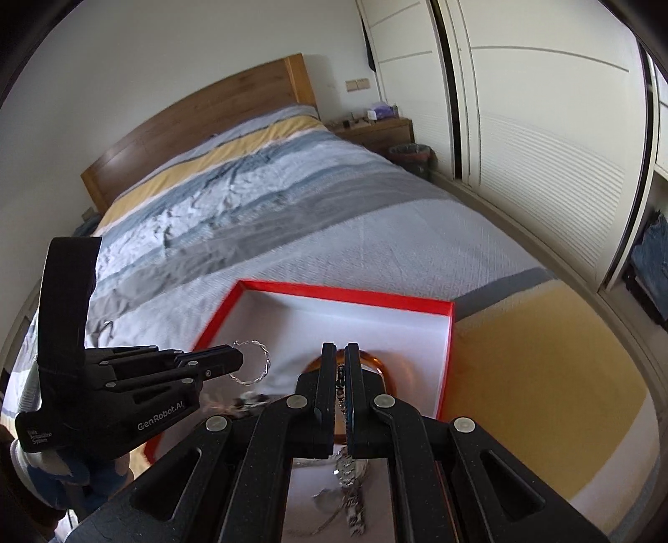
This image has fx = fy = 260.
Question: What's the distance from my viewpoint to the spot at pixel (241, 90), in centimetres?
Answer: 121.0 centimetres

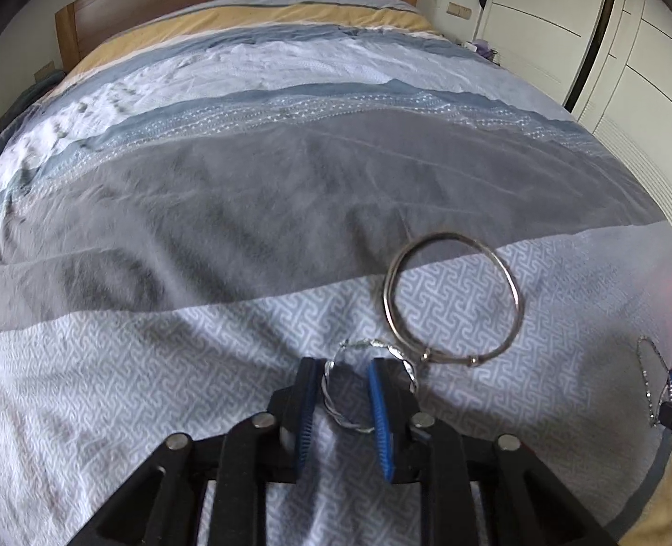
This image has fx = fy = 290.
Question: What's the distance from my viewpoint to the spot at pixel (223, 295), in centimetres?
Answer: 11.1 centimetres

